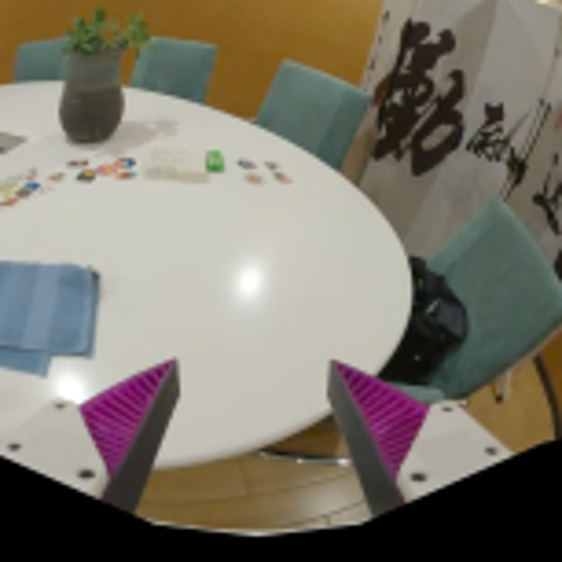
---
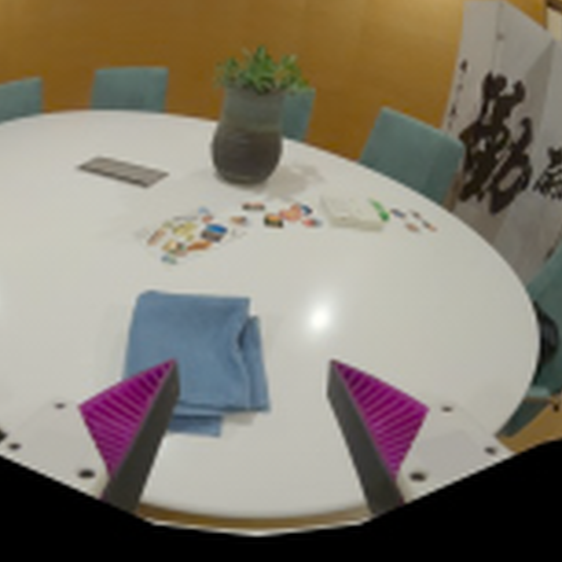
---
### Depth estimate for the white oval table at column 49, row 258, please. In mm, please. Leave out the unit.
515

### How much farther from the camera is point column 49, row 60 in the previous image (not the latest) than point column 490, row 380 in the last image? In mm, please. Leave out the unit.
669

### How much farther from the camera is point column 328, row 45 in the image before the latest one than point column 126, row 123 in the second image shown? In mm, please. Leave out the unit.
807

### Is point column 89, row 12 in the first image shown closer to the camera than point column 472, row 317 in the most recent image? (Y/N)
N

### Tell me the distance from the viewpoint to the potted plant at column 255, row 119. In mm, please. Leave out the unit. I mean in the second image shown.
756

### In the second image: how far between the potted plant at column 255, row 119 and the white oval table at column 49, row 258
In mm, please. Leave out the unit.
600

